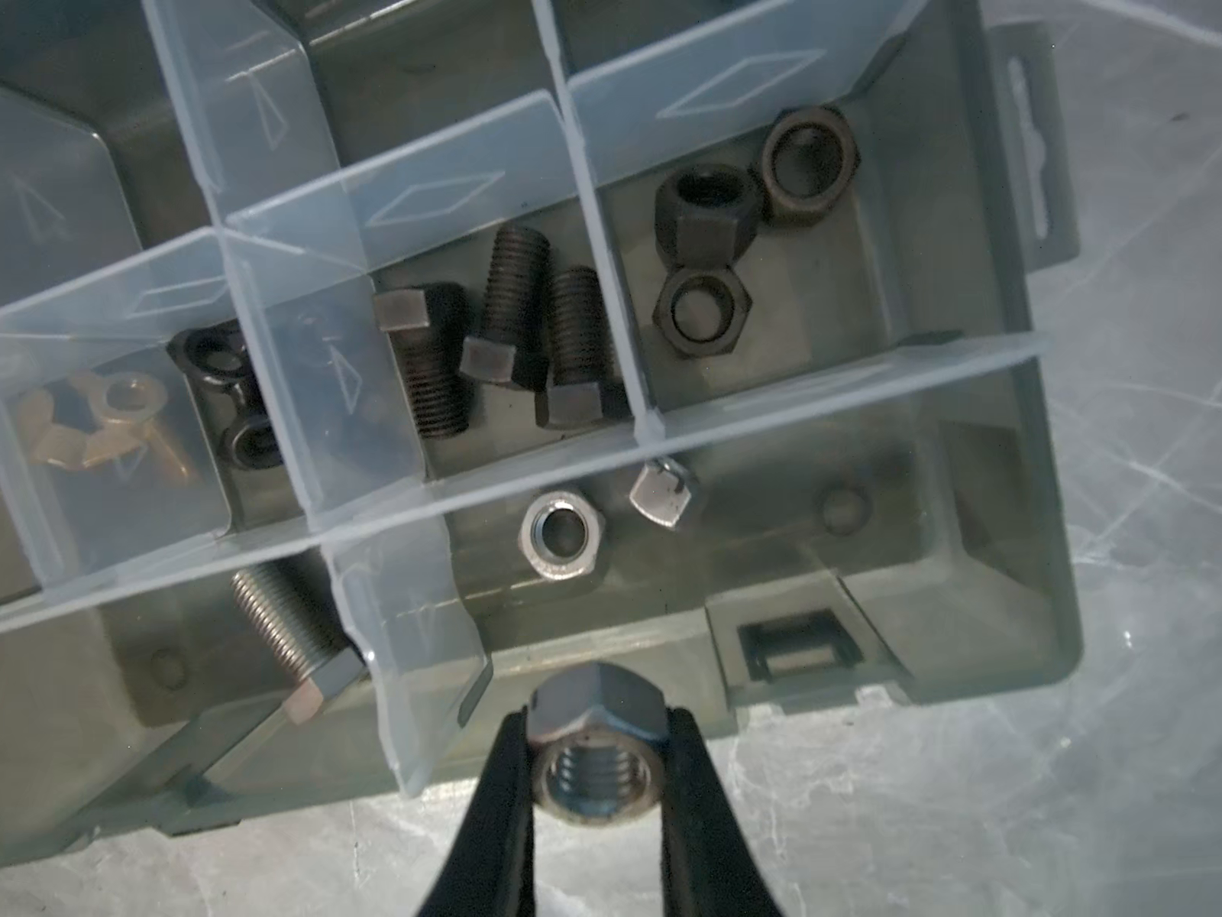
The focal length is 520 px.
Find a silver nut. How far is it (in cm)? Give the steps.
Pixel: (597, 711)
Endpoints: (532, 750), (668, 736)
Apparent size = √((668 − 532)² + (750 − 736)²) = 137 px
Actual size ≈ 2.0 cm
Depth = focal length × actual size ÷ apparent size = 520 × 2.0 ÷ 137 = 7.6 cm
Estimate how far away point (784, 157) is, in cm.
13.3
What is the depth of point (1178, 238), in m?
0.13
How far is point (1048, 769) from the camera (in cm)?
15.8
